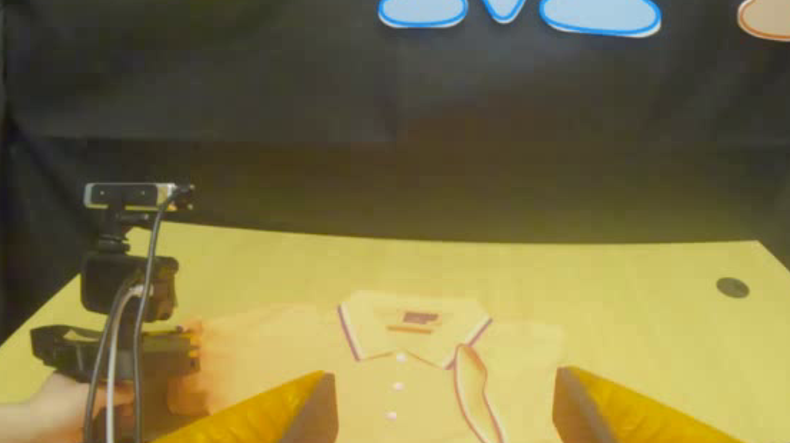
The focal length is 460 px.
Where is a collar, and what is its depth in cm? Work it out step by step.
Position in the image: (407, 323)
Endpoints: (342, 324), (479, 335)
Size in pixels = √((479 − 342)² + (335 − 324)²) = 137 px
Real size ≈ 15.2 cm
Depth = focal length × real size / size in pixels = 460 × 15.2 / 137 = 51.0 cm
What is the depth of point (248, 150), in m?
0.622
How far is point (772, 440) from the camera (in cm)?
29.5
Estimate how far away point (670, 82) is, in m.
0.541
